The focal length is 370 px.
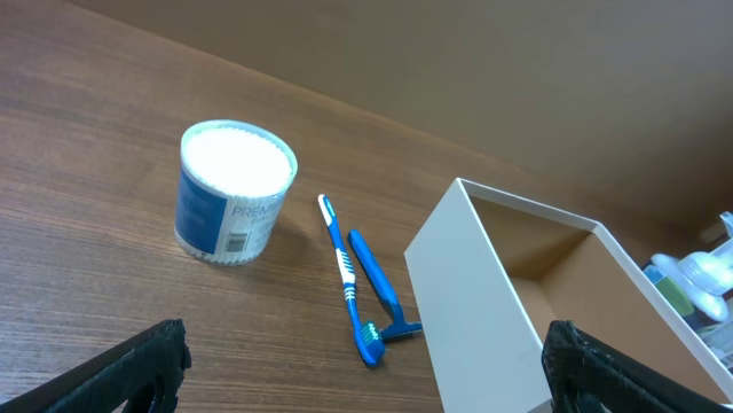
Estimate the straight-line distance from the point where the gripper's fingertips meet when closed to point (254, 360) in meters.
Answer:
0.17

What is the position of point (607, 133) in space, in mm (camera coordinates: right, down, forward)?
(439, -135, 675)

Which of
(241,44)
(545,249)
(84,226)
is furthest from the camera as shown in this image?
(241,44)

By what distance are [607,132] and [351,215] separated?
554 millimetres

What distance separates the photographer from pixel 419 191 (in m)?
0.49

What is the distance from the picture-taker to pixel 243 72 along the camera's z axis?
20.94 inches

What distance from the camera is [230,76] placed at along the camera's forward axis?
511 millimetres

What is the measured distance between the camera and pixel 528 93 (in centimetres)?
61.2

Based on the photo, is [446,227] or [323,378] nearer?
[323,378]

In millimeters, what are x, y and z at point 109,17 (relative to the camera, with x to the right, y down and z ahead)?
(-345, -253, 491)

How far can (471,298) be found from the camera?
10.66 inches

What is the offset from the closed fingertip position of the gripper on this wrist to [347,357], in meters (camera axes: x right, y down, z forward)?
(-0.014, 0.075, 0.174)

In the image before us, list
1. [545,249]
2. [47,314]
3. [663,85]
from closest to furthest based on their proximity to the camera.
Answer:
[47,314] → [545,249] → [663,85]

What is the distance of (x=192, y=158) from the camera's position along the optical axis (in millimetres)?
238

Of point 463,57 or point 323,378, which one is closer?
point 323,378

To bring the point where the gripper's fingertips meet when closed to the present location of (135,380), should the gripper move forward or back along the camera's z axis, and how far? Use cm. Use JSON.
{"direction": "back", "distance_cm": 2.0}

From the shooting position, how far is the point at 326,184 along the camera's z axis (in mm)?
417

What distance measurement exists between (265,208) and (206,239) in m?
0.05

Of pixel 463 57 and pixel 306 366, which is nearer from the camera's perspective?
pixel 306 366

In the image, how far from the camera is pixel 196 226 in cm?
25.7

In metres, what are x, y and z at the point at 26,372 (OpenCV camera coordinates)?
(-0.174, 0.084, 0.188)

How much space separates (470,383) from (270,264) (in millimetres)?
173

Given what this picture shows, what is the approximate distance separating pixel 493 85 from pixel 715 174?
0.56 metres

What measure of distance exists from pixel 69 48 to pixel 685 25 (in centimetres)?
83.0

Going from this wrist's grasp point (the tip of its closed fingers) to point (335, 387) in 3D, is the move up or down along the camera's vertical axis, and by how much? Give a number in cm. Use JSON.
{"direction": "down", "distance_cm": 8.7}

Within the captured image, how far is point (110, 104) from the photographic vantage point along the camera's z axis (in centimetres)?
36.6

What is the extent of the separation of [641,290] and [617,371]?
334mm
